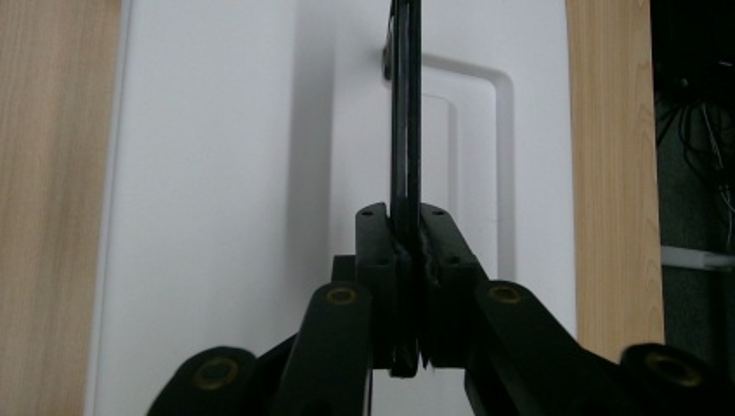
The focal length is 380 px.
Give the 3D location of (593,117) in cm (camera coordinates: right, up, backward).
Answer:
(22.4, 9.0, -36.9)

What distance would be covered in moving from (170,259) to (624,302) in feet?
1.309

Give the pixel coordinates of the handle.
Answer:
(404,104)

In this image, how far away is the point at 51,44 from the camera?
8.88 inches

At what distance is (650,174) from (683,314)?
1275 millimetres

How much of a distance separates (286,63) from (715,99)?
1.796 m

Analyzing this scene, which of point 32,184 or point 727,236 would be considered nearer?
point 32,184

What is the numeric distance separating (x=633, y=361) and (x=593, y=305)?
13.74 inches

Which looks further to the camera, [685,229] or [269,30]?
[685,229]

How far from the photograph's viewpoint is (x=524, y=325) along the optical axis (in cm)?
6.3

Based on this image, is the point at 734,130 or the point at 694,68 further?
the point at 734,130

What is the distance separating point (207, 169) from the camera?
22.4 centimetres

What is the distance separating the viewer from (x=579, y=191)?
356mm

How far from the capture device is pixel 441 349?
3.11 inches

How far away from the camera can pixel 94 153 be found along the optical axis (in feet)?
0.750

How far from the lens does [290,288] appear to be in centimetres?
23.1

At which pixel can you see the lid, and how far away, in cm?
(241, 174), 22.9 cm

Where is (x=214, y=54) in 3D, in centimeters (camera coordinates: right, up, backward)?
(-9.3, 9.4, -22.9)

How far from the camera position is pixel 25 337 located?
21.2 cm
